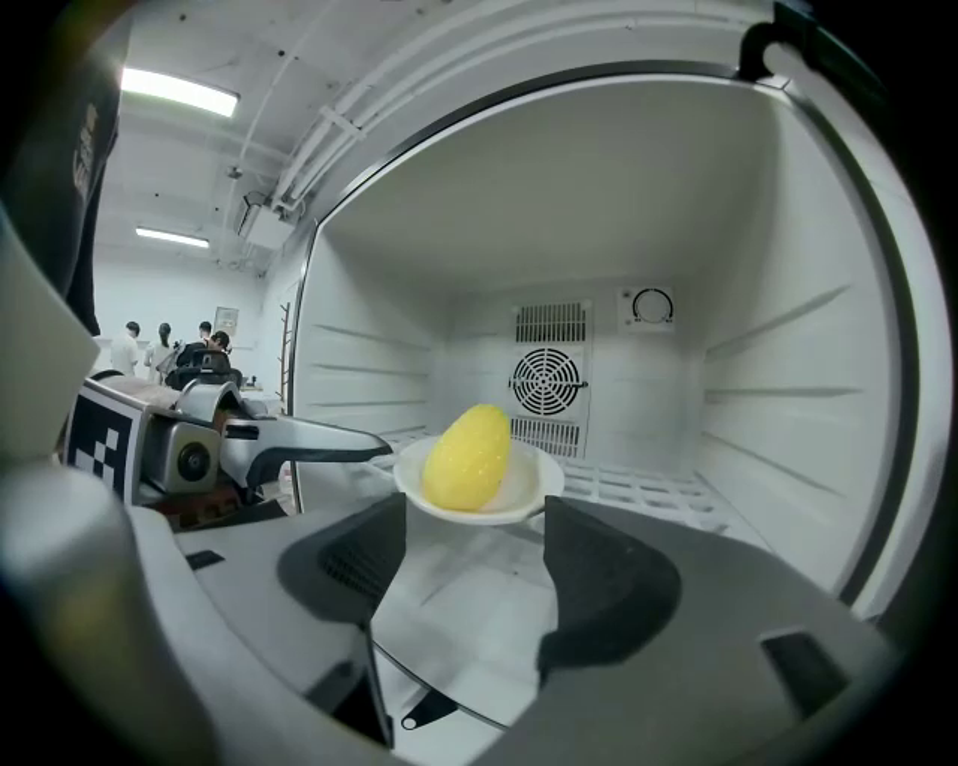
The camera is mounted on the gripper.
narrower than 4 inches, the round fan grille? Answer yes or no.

yes

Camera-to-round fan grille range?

10.3 inches

